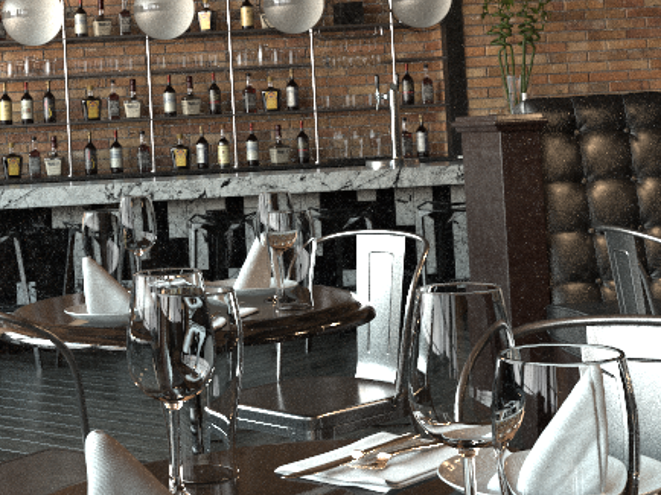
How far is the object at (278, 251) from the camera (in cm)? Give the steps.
Endpoints: (266, 193), (287, 305)
Physical size: about 25.9 cm
Size in the image = sqrt((287 - 266)^2 + (305 - 193)^2) = 114 px
Focal length: about 1350 px
Depth = focal length * physical size / size in the image = 1350 * 25.9 / 114 = 306.7 cm
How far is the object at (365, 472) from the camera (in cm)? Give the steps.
Endpoints: (277, 472), (457, 451)
Physical size: about 20.3 cm
Size in the image = sqrt((457 - 277)^2 + (472 - 451)^2) = 181 px
Depth = focal length * physical size / size in the image = 1350 * 20.3 / 181 = 151.4 cm
